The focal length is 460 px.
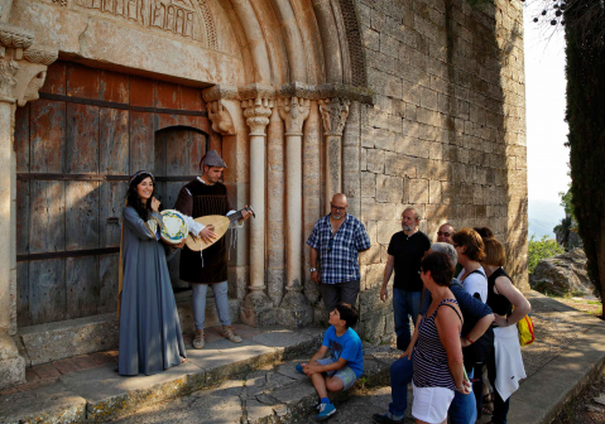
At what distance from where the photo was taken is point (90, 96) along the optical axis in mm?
3828

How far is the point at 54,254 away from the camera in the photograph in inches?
145

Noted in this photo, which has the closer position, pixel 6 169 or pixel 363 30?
pixel 6 169

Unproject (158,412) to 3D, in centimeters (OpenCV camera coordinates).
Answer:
(-94, 130, 299)

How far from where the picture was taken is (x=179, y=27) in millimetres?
4232

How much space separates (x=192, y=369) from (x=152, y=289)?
26.0 inches

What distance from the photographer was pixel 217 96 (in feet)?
14.8

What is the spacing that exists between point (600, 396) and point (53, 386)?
5.00 m

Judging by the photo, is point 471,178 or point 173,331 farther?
point 471,178

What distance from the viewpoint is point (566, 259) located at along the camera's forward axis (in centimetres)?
1148

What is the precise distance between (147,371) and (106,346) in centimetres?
70

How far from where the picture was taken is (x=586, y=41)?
7320 mm

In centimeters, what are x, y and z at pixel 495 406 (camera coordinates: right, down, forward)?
(139, 140, 339)

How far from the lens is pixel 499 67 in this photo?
8059 mm

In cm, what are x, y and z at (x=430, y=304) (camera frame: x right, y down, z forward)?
(75, 54, 272)

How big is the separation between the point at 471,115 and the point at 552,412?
4.65m

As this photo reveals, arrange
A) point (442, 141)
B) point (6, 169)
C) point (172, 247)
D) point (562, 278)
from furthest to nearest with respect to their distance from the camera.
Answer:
point (562, 278)
point (442, 141)
point (172, 247)
point (6, 169)

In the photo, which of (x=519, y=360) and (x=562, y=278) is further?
(x=562, y=278)

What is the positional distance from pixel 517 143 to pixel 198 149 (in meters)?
6.63

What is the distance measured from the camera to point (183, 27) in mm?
4263

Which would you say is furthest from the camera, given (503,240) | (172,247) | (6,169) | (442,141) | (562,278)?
(562,278)

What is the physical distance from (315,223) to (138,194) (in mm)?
2005

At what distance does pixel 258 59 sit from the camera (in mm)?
4656
